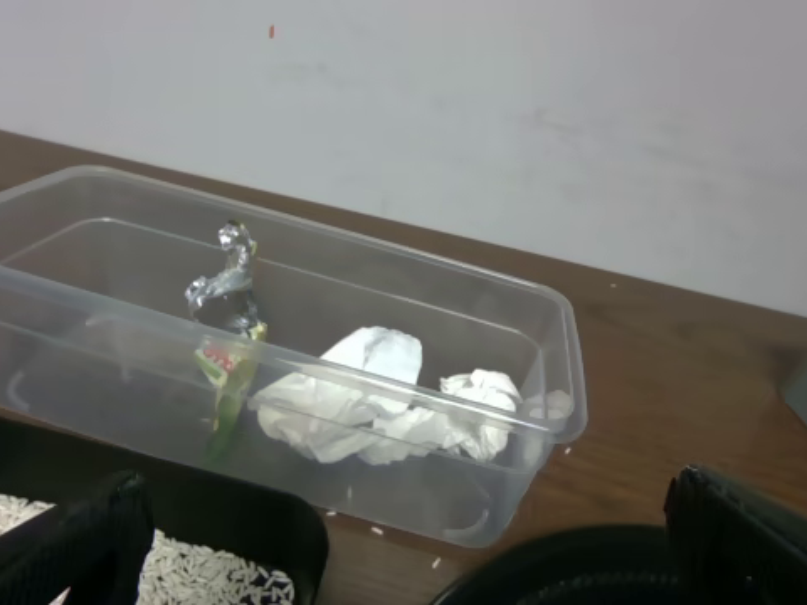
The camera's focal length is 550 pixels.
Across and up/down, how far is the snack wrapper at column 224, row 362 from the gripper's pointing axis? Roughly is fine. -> The gripper should go 8 centimetres to the left and 5 centimetres down.
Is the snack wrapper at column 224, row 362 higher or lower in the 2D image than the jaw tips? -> The snack wrapper at column 224, row 362 is higher in the 2D image.
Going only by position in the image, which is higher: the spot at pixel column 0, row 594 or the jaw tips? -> The jaw tips are higher in the image.
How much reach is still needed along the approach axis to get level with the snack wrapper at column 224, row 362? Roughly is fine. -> 13 centimetres in the pointing direction.
